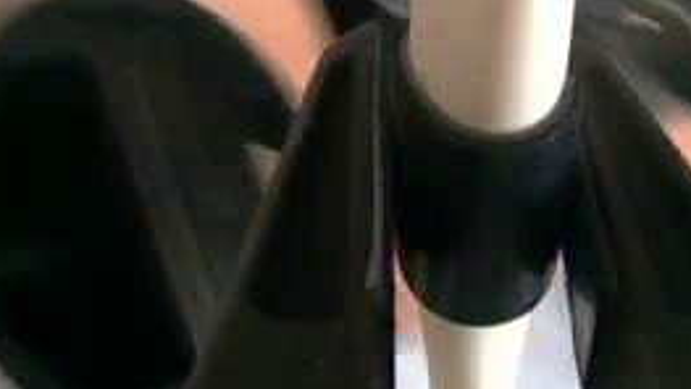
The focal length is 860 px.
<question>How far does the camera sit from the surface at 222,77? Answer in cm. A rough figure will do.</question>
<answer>27 centimeters.</answer>
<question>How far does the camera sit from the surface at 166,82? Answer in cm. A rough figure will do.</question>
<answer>25 centimeters.</answer>
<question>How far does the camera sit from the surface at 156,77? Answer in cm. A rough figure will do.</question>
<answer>25 centimeters.</answer>
